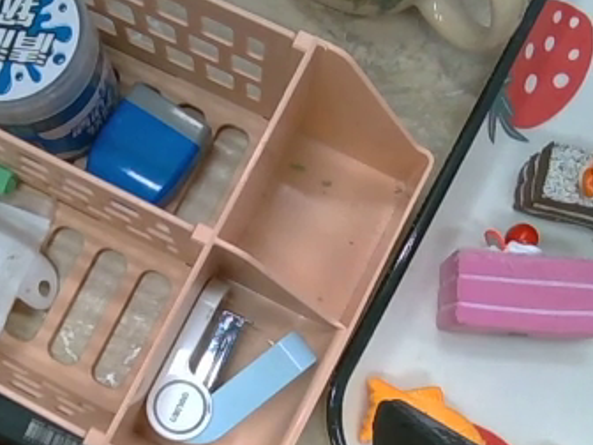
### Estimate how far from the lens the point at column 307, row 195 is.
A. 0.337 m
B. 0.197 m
A

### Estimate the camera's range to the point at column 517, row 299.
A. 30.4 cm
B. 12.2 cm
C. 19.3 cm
A

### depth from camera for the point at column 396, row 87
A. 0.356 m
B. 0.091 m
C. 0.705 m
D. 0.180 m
A

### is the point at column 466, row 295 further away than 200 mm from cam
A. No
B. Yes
B

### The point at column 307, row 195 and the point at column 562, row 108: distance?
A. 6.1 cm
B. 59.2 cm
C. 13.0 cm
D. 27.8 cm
C

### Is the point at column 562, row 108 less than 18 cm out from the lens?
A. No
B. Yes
A

